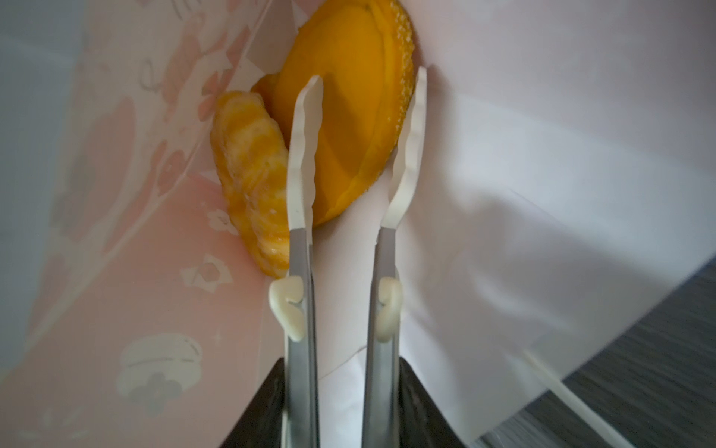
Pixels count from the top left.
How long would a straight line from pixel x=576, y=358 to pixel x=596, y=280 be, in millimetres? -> ~31mm.
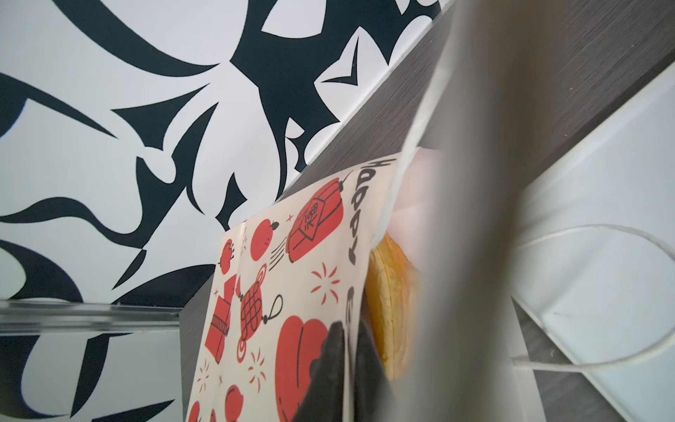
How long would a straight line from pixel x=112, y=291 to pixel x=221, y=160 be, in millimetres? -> ~316mm.
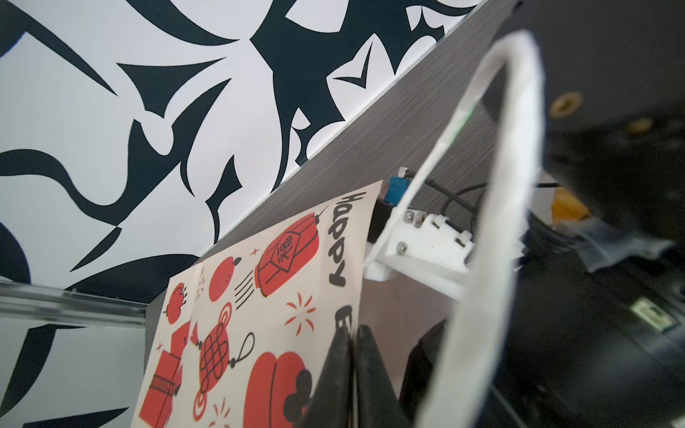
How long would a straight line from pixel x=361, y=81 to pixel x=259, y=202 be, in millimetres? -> ~286mm.
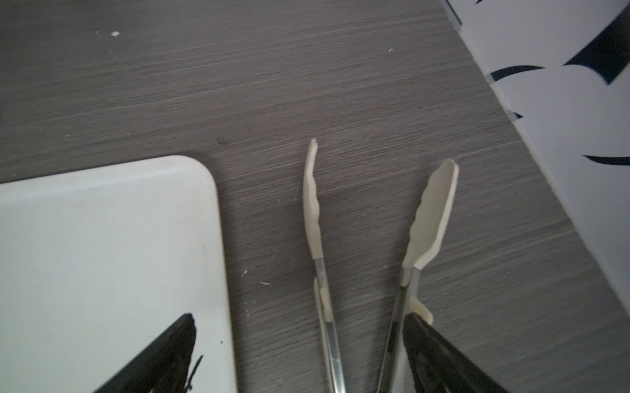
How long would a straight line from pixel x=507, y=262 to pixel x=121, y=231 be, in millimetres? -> ~323mm.
